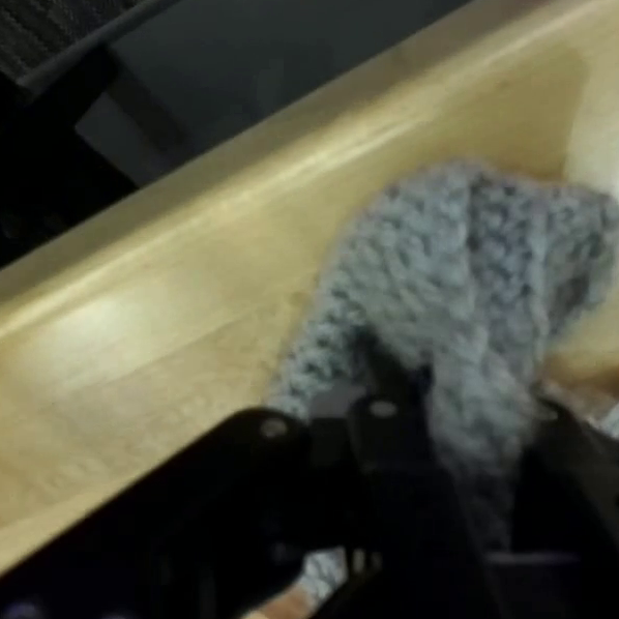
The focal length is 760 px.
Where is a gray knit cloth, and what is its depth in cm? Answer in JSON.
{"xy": [465, 275], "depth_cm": 13.0}
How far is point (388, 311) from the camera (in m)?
0.143
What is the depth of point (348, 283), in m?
0.148
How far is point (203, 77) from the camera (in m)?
1.134
